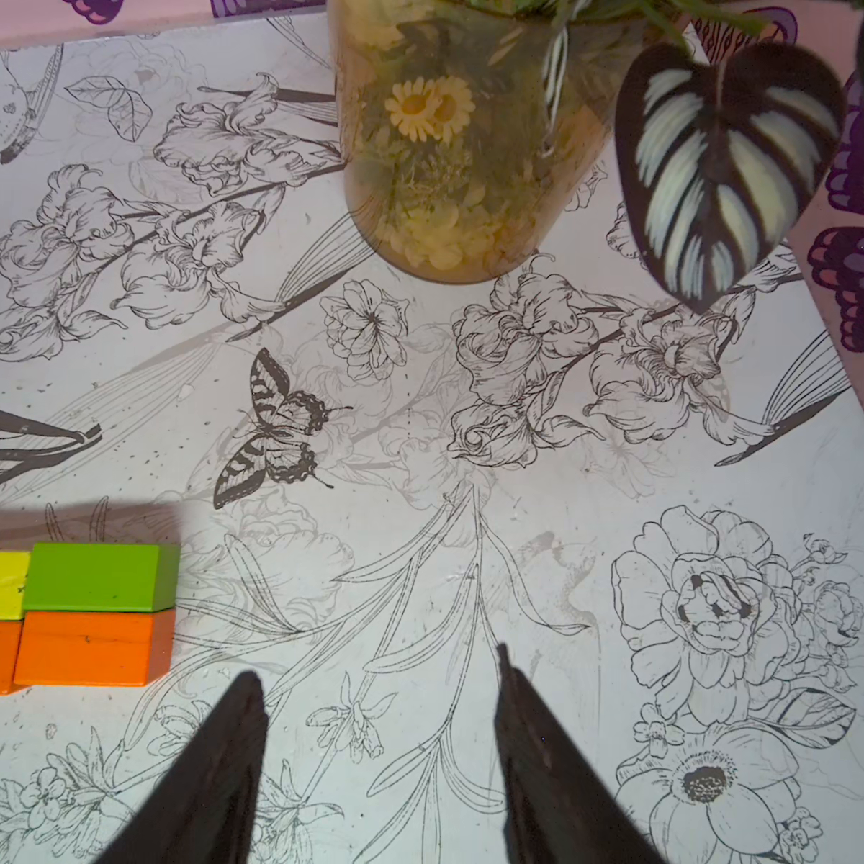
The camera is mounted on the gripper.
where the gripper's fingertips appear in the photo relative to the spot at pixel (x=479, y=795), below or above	above
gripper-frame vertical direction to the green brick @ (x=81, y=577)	down
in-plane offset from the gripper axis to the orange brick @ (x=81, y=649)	left 14.0 cm, down 10.1 cm
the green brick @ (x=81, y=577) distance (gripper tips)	20.0 cm
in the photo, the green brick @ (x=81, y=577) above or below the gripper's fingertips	above
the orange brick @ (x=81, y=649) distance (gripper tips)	19.6 cm
